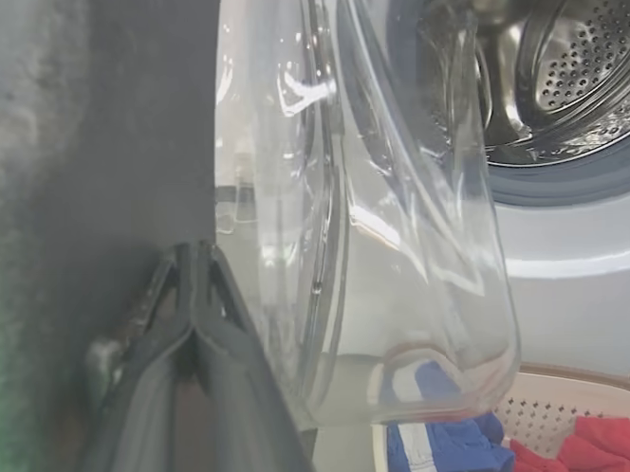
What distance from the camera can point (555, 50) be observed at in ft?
2.714

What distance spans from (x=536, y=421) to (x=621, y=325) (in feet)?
0.478

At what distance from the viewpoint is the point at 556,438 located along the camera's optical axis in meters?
0.609

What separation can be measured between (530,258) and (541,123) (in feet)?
1.314

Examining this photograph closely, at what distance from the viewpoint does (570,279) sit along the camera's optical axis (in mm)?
579

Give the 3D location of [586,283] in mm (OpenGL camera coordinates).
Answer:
(293, -52, -579)

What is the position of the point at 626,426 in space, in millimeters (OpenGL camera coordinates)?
(325, -201, -562)

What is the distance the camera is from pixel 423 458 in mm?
486

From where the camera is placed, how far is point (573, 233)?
56.9 cm

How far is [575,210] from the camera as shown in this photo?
1.825ft

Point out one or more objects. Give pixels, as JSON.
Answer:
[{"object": "door", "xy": [408, 238]}]

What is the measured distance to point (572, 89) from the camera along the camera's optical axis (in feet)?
2.792

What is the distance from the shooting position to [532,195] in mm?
554

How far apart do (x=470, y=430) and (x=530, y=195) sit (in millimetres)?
255
